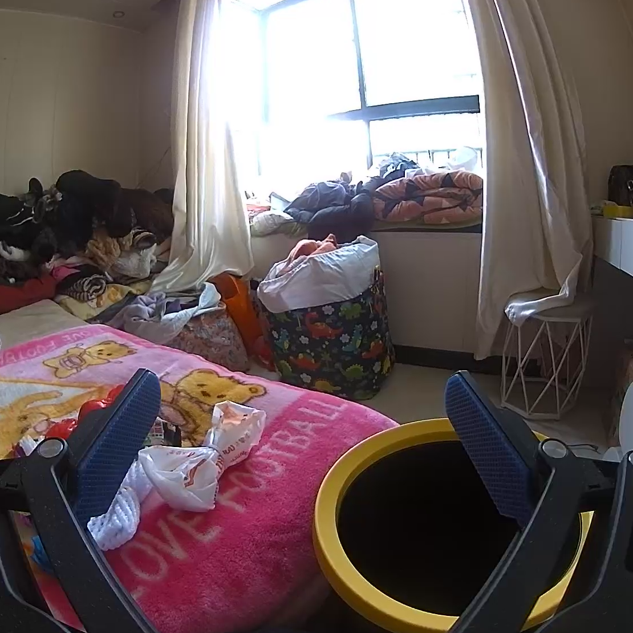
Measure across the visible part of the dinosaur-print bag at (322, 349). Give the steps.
Real size ≈ 50.5 cm
Edges: (276, 365), (388, 327)
Apparent size = √((388 - 276)² + (365 - 327)²) = 118 px
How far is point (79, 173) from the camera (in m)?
1.691
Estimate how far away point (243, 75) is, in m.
2.463
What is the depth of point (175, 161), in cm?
195.0
